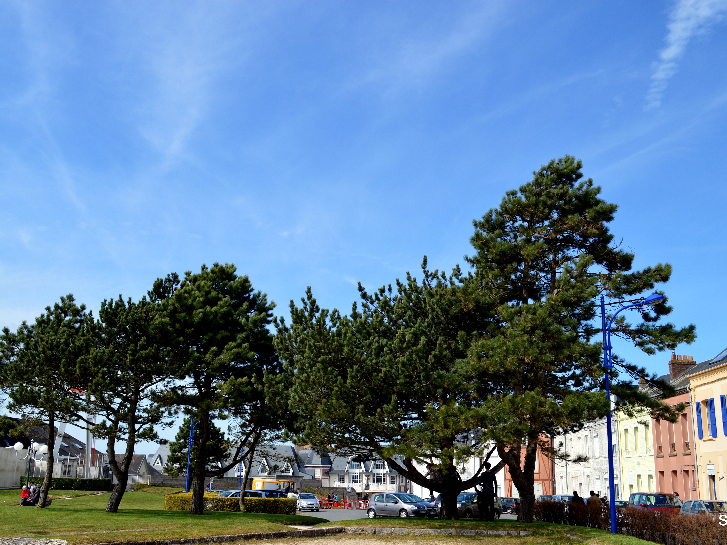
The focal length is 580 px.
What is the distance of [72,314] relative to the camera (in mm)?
26397

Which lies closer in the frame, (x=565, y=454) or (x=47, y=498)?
(x=565, y=454)

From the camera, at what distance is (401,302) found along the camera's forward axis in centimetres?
2249

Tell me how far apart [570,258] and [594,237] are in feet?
3.51

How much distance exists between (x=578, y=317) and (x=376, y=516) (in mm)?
19490

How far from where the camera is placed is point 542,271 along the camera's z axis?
20824mm

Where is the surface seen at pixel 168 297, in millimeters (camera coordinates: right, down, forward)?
(-8621, 1119, 25692)

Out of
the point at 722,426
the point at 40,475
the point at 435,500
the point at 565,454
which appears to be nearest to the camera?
the point at 565,454

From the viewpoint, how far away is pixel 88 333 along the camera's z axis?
23.9 meters

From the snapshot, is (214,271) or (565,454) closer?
(565,454)

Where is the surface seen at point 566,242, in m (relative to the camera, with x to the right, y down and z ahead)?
(7.09, -1.03, 20.49)

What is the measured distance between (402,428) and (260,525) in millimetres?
6351

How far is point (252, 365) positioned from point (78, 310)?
8.39 m

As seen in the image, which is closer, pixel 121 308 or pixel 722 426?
pixel 121 308

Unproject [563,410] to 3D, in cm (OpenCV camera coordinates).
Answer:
(552, 382, 1625)

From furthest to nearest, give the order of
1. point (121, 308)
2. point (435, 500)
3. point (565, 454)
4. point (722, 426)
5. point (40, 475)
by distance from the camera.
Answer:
1. point (40, 475)
2. point (435, 500)
3. point (722, 426)
4. point (121, 308)
5. point (565, 454)

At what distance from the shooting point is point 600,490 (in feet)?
151

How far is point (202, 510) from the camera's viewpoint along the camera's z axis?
26.2m

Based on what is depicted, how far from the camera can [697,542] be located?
13271mm

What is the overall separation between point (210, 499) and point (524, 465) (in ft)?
65.4

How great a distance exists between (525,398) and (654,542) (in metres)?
4.53

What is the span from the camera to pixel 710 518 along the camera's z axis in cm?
1372

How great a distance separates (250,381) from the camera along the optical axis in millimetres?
25765
